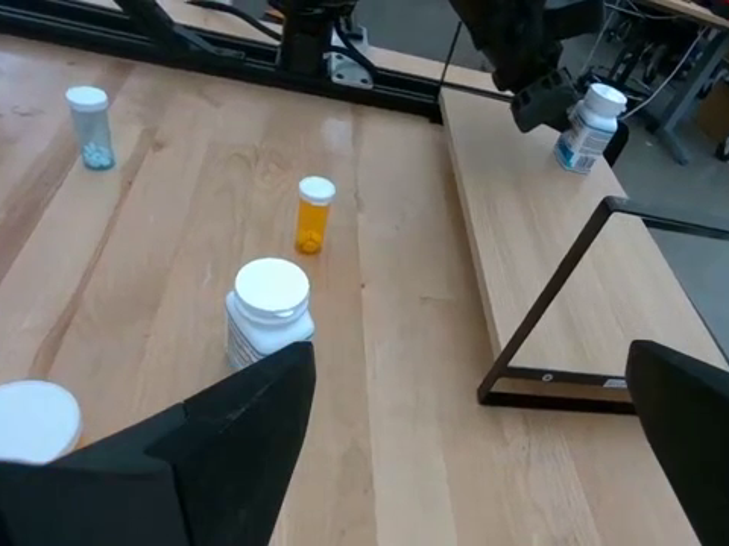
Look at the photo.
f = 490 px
To stop the small orange bottle @ [318, 190] from being pushed sideways into the white cap @ [17, 425], which side of the small orange bottle @ [318, 190] should a stopper go on, right or left, as the camera sees it?
left
Turn this picture through a half turn: is the white cap @ [17, 425] then on the left or right of it?
right
With focus locked on the small orange bottle @ [318, 190], does the white cap @ [17, 425] sit in front of the focus or behind the focus?
in front of the focus
